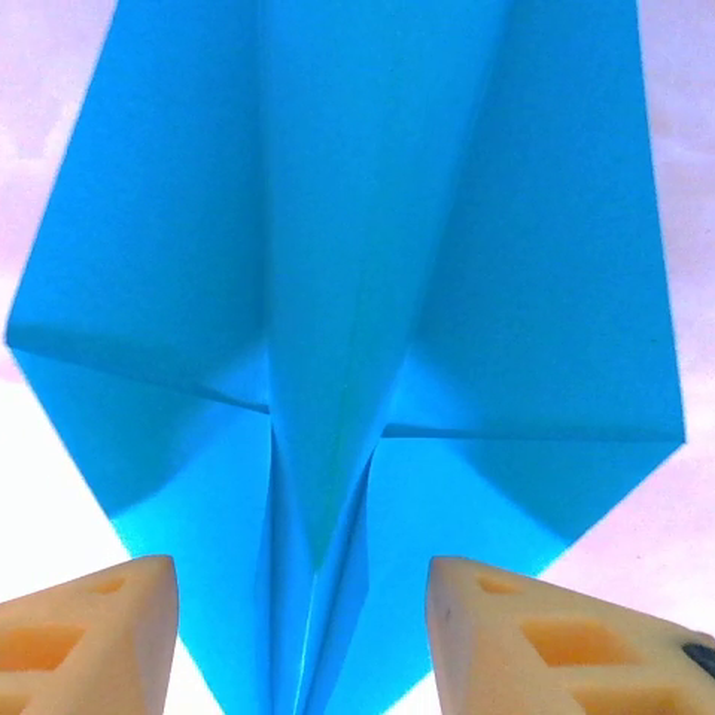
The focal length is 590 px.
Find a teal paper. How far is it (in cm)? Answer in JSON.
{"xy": [443, 282], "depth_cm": 9.7}
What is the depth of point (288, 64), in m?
0.091
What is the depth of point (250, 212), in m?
0.097
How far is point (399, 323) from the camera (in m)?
0.096
